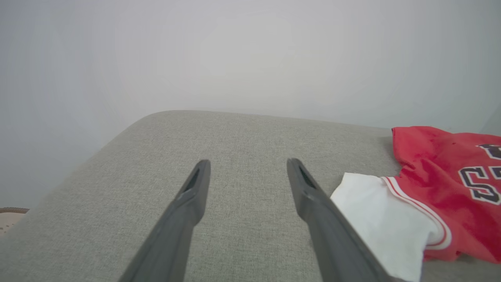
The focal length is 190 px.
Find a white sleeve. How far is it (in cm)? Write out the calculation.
Position in the image: (383, 225)
Edges: (337, 187), (422, 257)
Span in the image = √((422 - 337)² + (257 - 187)²) = 110 px
Real span ≈ 10.4 cm
Distance from the camera = focal length · real span / span in the image = 190 · 10.4 / 110 = 18.0 cm
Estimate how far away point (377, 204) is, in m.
0.220
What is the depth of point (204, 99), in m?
0.626
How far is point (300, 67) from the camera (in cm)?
54.4
